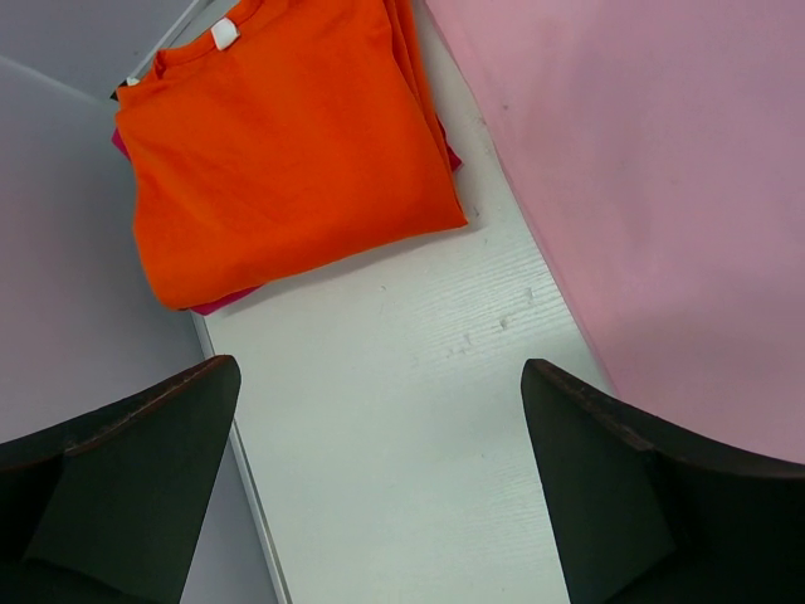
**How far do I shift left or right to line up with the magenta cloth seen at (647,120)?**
right by 17.2 cm

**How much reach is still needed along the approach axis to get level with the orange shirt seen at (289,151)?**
approximately 23.4 cm

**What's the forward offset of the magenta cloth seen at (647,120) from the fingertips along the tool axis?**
approximately 22.6 cm

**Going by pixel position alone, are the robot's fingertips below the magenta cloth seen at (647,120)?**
yes

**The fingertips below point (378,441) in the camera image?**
no

